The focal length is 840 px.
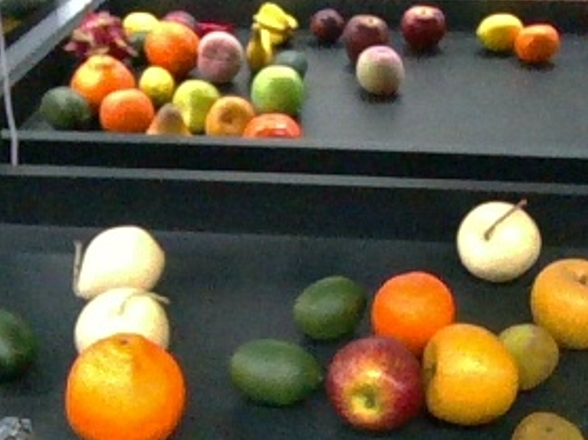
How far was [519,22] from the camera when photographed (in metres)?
1.646

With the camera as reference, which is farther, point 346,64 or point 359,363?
point 346,64

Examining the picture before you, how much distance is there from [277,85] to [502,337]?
2.219ft

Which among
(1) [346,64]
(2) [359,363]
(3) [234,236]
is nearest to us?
(2) [359,363]

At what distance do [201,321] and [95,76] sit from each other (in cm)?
60.7

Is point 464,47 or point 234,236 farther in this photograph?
point 464,47

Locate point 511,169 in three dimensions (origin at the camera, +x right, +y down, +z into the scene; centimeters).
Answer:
(27.3, -6.3, 105.9)

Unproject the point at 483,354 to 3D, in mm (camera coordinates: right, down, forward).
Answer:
(158, 113, 694)

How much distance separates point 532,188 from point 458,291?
0.545 feet

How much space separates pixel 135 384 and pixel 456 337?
0.269m

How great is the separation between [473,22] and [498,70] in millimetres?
253

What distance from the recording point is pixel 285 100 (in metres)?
1.313

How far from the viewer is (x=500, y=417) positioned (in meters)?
0.713

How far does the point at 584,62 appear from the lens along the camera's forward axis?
159.3 centimetres

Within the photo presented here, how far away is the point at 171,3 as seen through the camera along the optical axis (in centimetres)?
178.3

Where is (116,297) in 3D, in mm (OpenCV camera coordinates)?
(-162, 72, 769)

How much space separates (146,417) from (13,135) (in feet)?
1.670

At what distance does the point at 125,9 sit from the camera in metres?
1.773

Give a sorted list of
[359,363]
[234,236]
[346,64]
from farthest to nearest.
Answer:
[346,64]
[234,236]
[359,363]

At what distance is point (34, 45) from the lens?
1472 mm

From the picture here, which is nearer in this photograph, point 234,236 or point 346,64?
point 234,236

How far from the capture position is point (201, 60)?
4.793ft

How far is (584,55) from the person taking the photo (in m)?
1.630
